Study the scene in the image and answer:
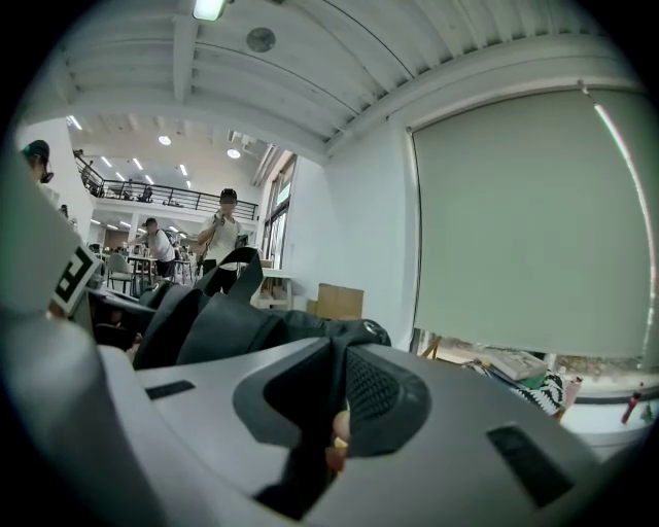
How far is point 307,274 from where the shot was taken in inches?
80.95

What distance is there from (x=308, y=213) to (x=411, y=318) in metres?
1.893

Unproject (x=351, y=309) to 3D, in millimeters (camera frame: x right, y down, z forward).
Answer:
(154, 397, 1335)

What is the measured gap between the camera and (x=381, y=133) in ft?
4.016

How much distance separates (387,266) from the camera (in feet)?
3.671

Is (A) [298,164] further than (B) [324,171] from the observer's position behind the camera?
Yes

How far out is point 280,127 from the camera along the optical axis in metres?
1.433

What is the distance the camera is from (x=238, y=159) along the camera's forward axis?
531.4 cm

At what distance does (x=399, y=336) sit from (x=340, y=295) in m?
0.646

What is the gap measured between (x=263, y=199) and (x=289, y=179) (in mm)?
1959

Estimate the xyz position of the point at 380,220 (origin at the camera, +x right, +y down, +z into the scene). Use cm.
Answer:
(37.4, -35.2, 120.6)

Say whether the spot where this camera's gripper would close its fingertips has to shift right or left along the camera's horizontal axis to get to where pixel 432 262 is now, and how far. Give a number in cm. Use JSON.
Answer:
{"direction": "right", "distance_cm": 72.8}

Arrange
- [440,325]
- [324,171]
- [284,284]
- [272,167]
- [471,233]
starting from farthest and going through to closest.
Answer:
1. [272,167]
2. [284,284]
3. [324,171]
4. [440,325]
5. [471,233]

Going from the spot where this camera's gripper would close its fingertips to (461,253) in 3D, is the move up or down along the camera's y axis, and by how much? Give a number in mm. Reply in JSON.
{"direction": "up", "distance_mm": 124}

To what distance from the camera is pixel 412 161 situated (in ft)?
3.669

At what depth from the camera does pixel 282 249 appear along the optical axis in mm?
3698

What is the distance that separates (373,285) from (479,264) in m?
0.766

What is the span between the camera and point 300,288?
2.195 metres

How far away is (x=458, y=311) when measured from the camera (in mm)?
851

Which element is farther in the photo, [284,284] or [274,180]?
[274,180]

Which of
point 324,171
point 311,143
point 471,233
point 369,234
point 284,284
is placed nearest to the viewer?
point 471,233

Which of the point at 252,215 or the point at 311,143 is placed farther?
the point at 252,215

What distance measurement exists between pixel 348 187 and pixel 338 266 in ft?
2.744

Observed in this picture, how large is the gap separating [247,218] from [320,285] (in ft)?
19.646

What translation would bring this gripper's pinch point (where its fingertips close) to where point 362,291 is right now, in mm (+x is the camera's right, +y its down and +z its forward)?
(249, 179, 1179)

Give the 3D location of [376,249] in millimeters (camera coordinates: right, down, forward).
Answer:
(337, -117, 1215)

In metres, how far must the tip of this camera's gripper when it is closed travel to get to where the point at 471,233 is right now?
1.185
